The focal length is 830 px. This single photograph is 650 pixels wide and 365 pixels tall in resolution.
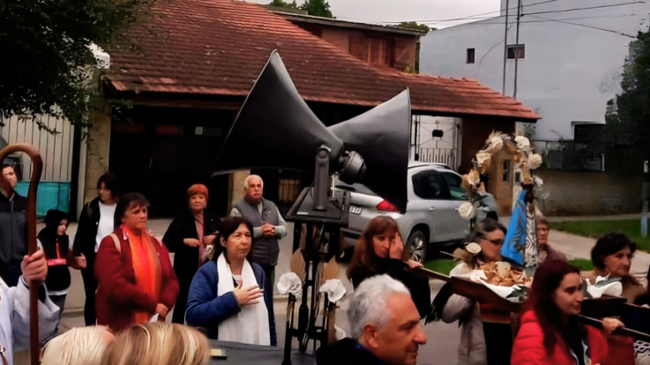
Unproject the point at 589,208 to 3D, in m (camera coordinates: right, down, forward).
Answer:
(6.75, 0.66, 21.20)

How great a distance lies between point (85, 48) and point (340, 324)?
6.72 meters

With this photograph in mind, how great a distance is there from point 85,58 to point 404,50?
15.8m

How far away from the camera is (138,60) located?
15457 millimetres

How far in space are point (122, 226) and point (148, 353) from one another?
11.5 feet

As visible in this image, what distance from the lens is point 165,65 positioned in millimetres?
15710

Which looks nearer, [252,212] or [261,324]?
[261,324]

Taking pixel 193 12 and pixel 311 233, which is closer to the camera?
pixel 311 233

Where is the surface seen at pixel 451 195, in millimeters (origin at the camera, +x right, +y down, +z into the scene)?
(2011, 204, 13280)

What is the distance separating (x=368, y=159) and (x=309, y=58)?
1488 cm

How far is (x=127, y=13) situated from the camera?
1001 cm

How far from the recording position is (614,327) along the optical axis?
3902mm

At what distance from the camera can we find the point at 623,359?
427 cm

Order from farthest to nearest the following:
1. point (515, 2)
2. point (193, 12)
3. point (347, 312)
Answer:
1. point (515, 2)
2. point (193, 12)
3. point (347, 312)

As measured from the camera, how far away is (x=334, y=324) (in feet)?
13.0

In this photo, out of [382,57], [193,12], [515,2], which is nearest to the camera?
[193,12]

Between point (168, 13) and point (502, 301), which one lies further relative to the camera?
point (168, 13)

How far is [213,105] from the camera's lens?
15.6 metres

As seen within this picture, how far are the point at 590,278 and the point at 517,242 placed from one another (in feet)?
3.50

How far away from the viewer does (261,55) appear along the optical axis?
17.8 meters

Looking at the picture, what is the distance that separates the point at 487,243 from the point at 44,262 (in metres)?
3.00

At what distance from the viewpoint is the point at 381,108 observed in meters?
4.31

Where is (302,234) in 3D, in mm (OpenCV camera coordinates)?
(-100, 239, 3809)
